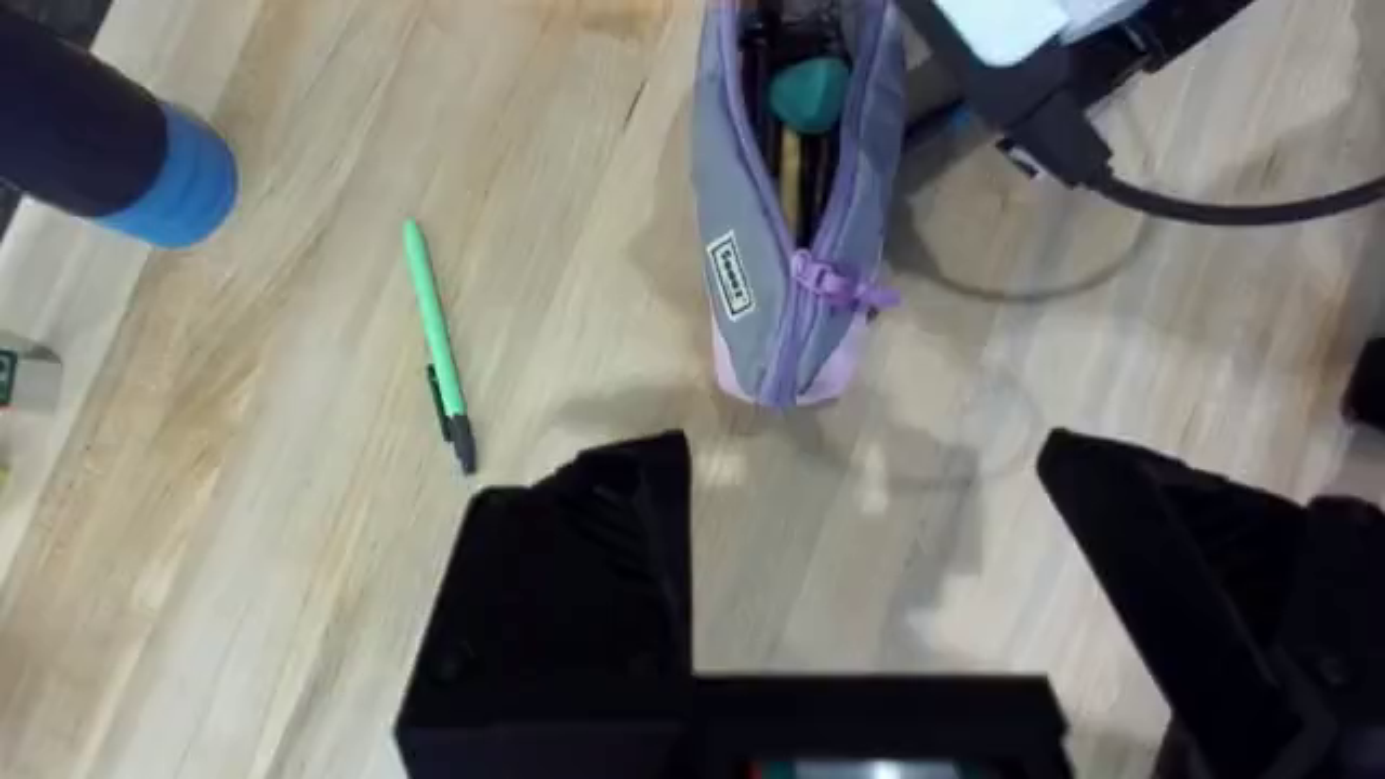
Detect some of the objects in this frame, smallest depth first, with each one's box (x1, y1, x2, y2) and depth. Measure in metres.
gray pencil case: [692, 0, 907, 409], 0.348 m
green pen: [403, 219, 476, 474], 0.427 m

